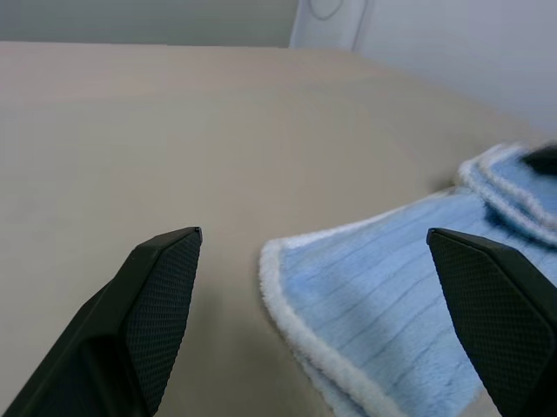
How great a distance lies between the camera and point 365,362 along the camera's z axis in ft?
0.435

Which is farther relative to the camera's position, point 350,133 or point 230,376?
point 350,133

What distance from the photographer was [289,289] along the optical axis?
15.7 cm

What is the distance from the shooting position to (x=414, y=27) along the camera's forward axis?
0.808 metres

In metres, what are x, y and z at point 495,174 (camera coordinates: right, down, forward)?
(0.170, -0.028, 0.266)

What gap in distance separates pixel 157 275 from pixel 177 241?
14mm

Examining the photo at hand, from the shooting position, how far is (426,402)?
12.3 centimetres

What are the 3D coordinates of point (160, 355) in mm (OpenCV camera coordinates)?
(-25, 31, 72)

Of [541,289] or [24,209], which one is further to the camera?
[24,209]

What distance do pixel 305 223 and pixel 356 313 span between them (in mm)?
71

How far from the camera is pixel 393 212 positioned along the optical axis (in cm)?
22.7

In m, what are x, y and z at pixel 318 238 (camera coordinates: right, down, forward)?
(0.022, 0.016, 0.190)

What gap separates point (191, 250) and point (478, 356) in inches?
2.97

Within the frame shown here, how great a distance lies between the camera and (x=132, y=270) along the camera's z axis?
7.0 cm

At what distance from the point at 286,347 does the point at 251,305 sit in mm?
25

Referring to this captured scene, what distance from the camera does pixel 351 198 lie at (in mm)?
241

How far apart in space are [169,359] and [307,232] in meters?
0.134

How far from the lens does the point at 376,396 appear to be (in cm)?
12.2

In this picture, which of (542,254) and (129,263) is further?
(542,254)

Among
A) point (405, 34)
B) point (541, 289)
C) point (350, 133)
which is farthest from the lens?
point (405, 34)

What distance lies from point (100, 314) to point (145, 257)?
0.016 metres

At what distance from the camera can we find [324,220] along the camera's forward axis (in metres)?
0.215

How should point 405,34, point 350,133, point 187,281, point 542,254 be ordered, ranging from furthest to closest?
point 405,34
point 350,133
point 542,254
point 187,281
